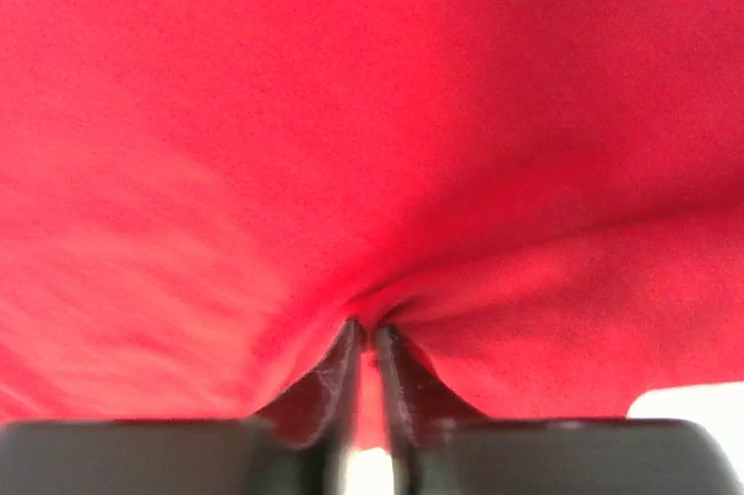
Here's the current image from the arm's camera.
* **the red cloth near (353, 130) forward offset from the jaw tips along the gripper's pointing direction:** 0.026 m
